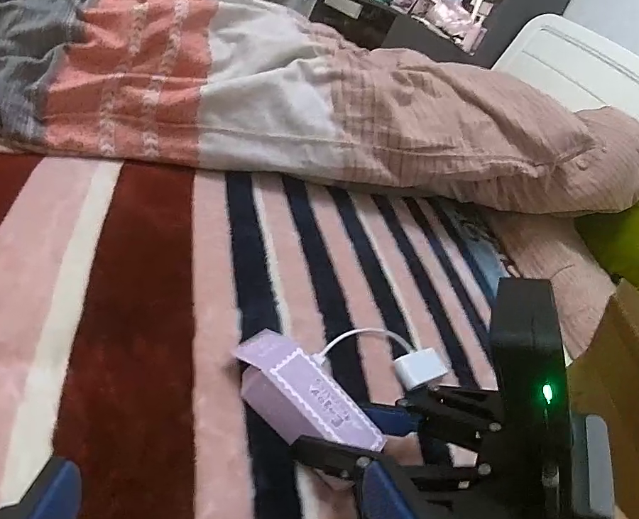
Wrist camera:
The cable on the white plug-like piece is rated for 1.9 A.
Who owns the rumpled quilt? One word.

Unknown

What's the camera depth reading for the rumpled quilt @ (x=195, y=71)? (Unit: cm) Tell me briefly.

Approximately 41cm.

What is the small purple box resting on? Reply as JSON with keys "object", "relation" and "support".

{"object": "small purple box", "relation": "on", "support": "striped bedding"}

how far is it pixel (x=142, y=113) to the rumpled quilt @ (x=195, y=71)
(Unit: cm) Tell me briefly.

Around 7cm, point to point.

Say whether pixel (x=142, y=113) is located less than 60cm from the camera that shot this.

yes

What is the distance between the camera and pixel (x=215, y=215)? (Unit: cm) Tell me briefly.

38cm or so.

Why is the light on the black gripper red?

The light on the black gripper is green, not red.

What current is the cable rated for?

The cable is rated for 1.9 A.

